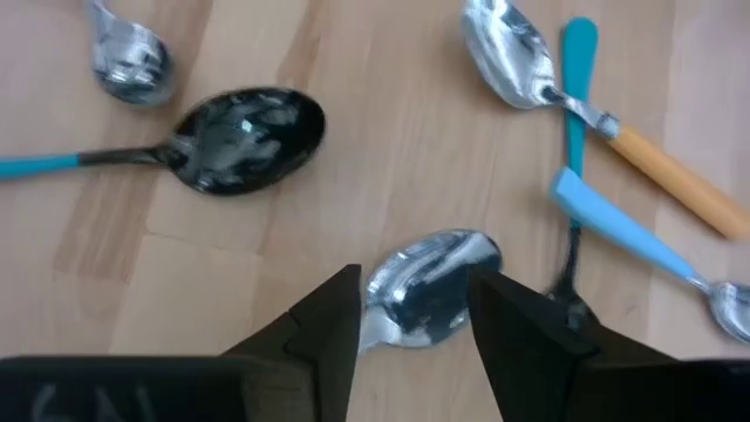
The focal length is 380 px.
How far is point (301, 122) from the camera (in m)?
0.139
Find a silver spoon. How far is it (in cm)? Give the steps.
Location: (415, 300)
Edge pixels: (403, 248), (446, 338)
Span in the image = sqrt((446 - 403)**2 + (338 - 248)**2) = 100 px
Real span ~ 4.1 cm
Distance = focal length * real span / span in the image = 380 * 4.1 / 100 = 15.6 cm
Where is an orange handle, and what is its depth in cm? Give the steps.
Location: (715, 206)
Edge pixels: (673, 195), (691, 172)
Span in the image = sqrt((691 - 673)**2 + (195 - 172)**2) = 29 px
Real span ~ 1.5 cm
Distance = focal length * real span / span in the image = 380 * 1.5 / 29 = 19.7 cm
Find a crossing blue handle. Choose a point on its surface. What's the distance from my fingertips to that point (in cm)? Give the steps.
Where the fingertips would meet: pixel (414, 278), depth ~ 10.9 cm
Crossing blue handle: pixel (581, 203), depth ~ 16.5 cm
Ahead = object depth - fingertip depth = 16.5 - 10.9 = 5.6 cm
Right of the fingertips ~ 7.9 cm
Down from the fingertips ~ -2.3 cm
Straight-line distance = sqrt(ahead**2 + right**2 + down**2) = sqrt(5.6**2 + 7.9**2 + (-2.3)**2) = 10.0 cm
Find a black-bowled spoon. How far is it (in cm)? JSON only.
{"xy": [246, 138], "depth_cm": 14.0}
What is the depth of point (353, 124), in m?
0.170
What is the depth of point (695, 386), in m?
0.038
